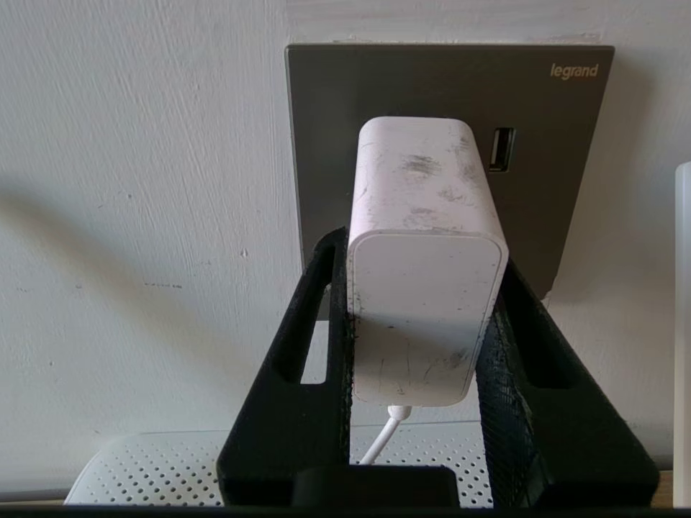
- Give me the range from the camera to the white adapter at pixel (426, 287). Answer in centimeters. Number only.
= 9.6
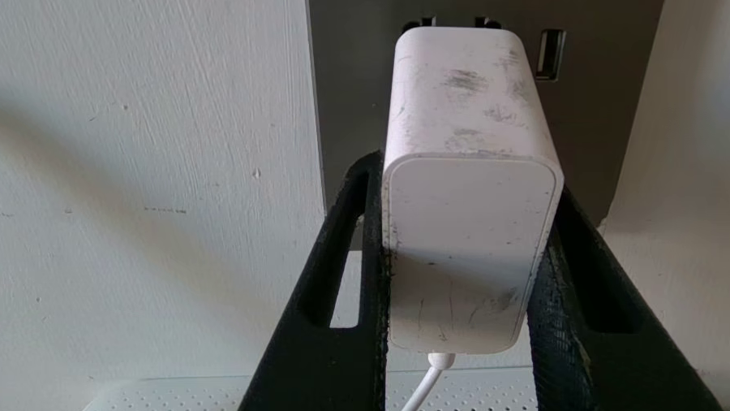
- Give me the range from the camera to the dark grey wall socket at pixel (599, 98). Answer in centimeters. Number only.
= 13.7
